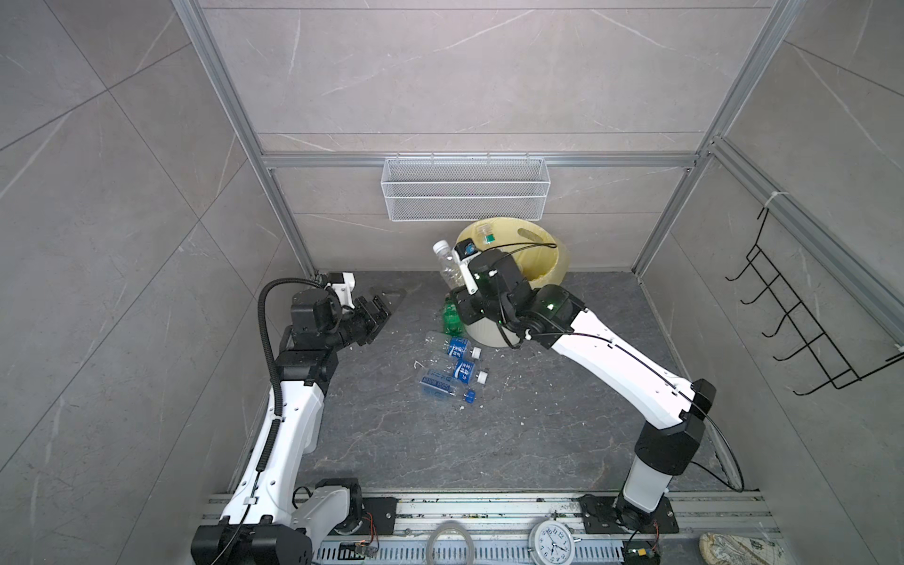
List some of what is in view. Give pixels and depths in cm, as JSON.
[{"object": "white analog clock", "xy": [552, 541], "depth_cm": 68.7}, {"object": "clear tube loop", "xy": [443, 524], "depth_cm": 76.0}, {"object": "white wire mesh basket", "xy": [403, 190], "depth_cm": 90.8}]
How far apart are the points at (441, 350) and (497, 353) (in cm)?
16.9
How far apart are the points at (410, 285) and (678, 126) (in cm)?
89.6
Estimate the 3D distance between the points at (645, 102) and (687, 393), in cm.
74.8
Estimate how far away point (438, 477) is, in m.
0.806
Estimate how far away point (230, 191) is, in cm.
84.0
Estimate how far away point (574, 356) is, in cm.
48.4
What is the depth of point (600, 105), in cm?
84.6
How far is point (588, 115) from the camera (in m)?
0.867
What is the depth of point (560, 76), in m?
0.794
